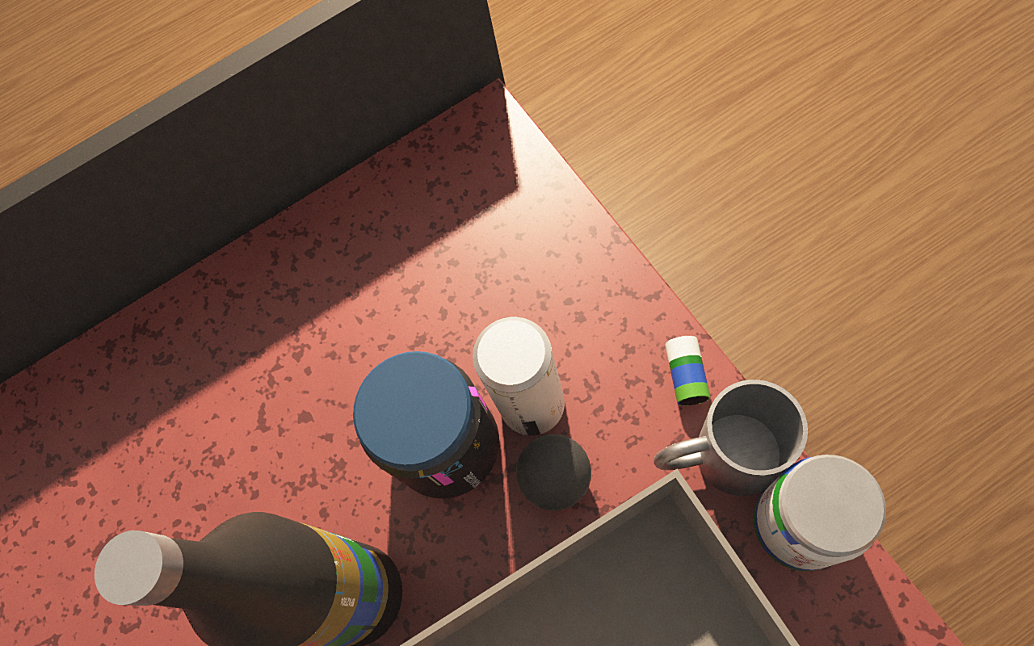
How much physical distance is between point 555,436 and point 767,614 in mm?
187

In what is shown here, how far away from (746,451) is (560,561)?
0.166 m

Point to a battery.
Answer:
(687, 371)

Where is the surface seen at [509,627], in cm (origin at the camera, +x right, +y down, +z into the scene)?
(-0.6, 22.5, 58.5)

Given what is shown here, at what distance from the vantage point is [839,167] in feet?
4.838

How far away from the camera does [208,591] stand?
370mm

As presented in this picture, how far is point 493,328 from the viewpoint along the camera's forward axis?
0.530 m

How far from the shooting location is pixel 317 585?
0.437 m

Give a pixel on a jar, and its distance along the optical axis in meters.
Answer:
(820, 513), 0.489 meters

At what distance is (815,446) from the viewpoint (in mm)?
1299

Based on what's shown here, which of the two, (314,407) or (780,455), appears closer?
(780,455)

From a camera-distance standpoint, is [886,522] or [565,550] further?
[886,522]

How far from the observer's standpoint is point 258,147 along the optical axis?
68.2 cm

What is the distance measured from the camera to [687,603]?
575 mm

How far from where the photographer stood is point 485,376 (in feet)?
1.705

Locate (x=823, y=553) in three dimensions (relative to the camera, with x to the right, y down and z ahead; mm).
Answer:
(187, 141, 483)

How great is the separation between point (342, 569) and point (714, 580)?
0.894 feet

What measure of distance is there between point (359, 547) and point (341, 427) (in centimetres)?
13.6

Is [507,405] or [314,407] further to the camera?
[314,407]
